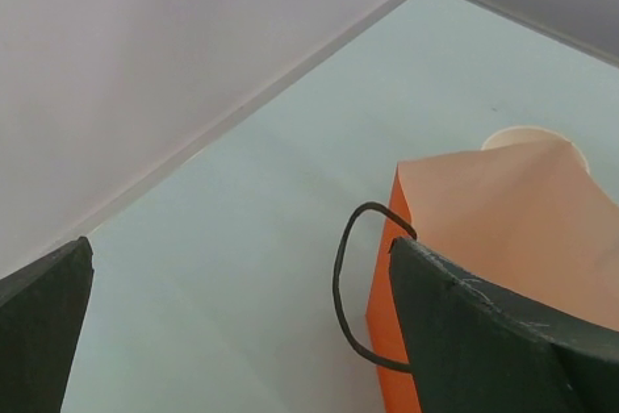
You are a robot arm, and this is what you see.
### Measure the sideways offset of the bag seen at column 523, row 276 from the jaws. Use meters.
right by 0.172 meters

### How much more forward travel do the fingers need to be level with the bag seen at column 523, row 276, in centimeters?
~7.5 centimeters

